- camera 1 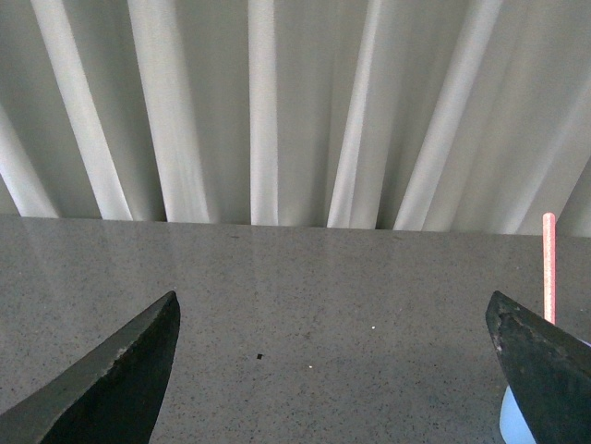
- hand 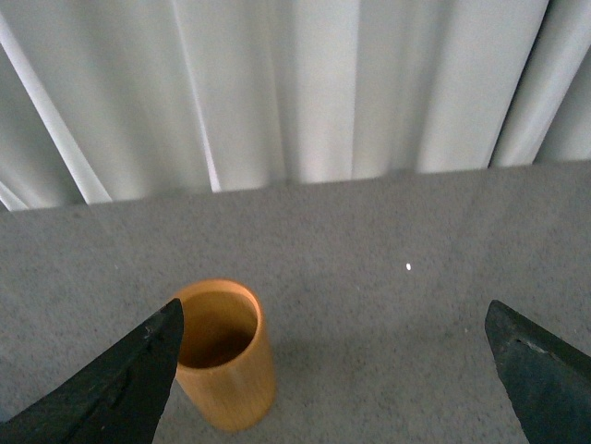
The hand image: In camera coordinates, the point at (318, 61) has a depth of eighteen inches.
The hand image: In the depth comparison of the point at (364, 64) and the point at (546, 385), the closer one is the point at (546, 385).
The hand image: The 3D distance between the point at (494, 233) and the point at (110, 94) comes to twenty-one inches.
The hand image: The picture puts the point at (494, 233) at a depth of twenty inches.
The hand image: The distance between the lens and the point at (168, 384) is four inches.
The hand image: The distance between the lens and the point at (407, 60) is nineteen inches.
